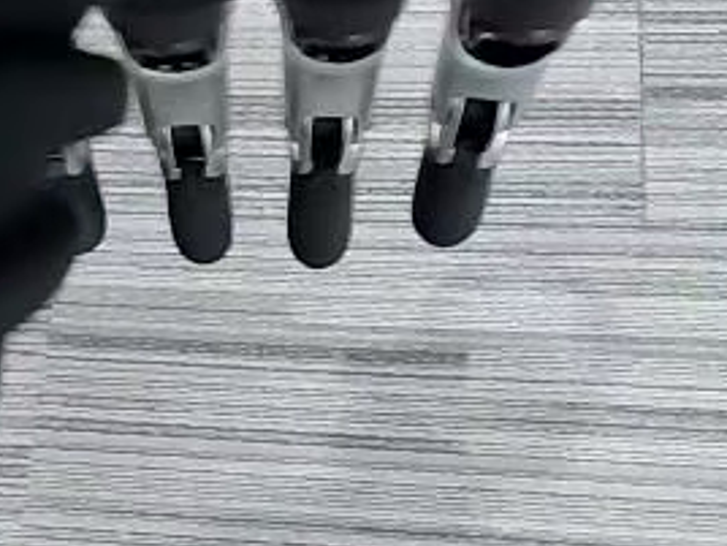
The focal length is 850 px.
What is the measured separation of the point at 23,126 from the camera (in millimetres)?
58

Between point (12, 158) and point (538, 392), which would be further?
point (538, 392)

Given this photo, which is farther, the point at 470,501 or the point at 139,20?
the point at 470,501

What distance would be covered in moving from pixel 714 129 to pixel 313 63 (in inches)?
25.19

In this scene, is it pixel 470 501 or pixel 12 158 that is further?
pixel 470 501

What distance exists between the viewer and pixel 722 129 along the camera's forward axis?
2.401ft

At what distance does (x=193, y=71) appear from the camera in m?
0.145

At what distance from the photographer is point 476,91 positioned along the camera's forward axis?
0.524ft

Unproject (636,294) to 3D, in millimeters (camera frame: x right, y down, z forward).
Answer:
(196, 20, 675)

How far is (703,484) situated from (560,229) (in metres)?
0.212

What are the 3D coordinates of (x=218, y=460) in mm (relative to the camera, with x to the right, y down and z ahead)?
(-105, 134, 606)

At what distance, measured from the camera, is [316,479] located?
1.985ft

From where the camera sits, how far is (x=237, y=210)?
68.5 cm

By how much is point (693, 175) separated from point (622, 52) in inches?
4.49

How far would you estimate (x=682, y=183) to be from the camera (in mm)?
712

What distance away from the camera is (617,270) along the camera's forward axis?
2.235ft

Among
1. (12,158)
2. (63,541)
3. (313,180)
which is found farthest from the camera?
(63,541)

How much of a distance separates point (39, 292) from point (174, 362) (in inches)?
22.82

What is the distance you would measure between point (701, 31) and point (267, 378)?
0.435 meters

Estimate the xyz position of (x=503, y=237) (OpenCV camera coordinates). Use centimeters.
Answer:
(10.2, -2.3, 68.7)

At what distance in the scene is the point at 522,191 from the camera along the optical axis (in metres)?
0.703

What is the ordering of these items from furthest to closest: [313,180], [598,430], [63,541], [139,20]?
[598,430], [63,541], [313,180], [139,20]

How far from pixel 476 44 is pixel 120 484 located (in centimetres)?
52.7
